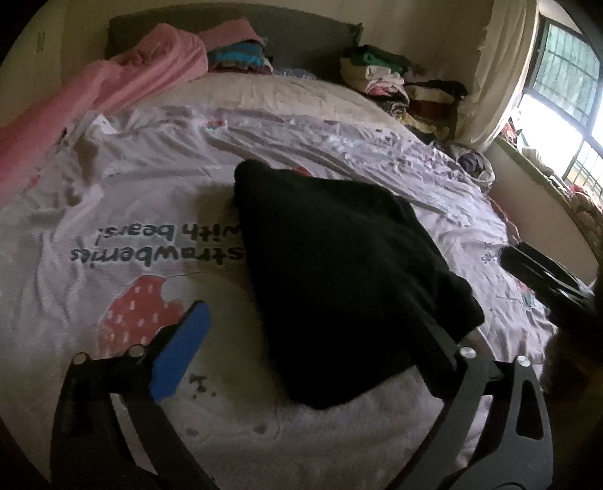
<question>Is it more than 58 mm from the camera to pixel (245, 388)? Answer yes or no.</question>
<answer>yes</answer>
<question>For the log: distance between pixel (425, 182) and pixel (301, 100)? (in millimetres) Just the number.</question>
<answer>615</answer>
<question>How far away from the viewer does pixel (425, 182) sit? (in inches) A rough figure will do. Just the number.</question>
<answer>18</answer>
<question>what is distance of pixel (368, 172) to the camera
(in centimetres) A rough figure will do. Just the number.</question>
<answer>41</answer>
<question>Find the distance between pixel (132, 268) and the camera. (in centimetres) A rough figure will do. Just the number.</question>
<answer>18</answer>
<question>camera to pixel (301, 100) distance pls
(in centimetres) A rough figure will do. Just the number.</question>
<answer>81</answer>
